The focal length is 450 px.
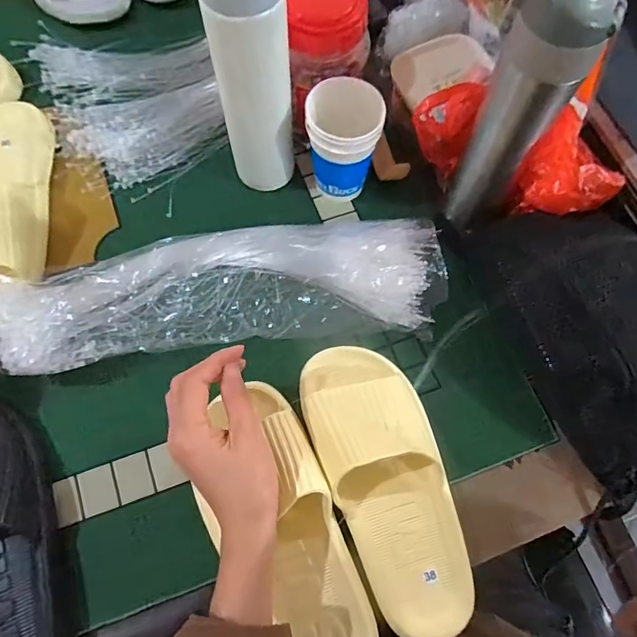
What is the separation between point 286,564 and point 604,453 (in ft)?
0.961

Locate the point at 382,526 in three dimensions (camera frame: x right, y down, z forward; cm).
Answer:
(5.4, 17.6, 35.7)

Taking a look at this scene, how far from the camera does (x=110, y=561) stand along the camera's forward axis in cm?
36.0

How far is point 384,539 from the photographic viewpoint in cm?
35.4

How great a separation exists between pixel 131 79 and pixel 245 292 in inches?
12.29

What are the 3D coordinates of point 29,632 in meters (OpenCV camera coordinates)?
(-0.220, 0.242, 0.324)

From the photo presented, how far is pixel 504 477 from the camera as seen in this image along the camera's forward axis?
392 millimetres

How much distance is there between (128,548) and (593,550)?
1061 mm

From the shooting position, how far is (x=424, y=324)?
16.97 inches

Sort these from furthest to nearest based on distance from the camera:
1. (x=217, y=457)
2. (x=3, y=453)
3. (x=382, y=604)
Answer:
1. (x=3, y=453)
2. (x=382, y=604)
3. (x=217, y=457)

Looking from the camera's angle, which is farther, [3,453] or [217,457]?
[3,453]

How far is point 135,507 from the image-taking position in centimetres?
38.5

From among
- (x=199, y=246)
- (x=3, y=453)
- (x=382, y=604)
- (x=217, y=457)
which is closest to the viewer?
(x=217, y=457)

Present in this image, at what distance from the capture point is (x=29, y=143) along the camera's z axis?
0.518 metres

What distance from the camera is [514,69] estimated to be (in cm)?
34.3

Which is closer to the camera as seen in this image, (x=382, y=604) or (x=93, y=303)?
(x=382, y=604)

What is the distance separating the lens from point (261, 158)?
0.461m

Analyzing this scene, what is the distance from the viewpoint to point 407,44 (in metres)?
0.561

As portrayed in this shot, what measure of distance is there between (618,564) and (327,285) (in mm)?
1040

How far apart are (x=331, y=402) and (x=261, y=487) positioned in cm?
9.5

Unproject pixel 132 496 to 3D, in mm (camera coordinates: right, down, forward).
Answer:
(-163, 158, 382)

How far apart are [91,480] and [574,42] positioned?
0.492 m

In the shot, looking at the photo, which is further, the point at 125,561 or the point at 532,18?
the point at 125,561
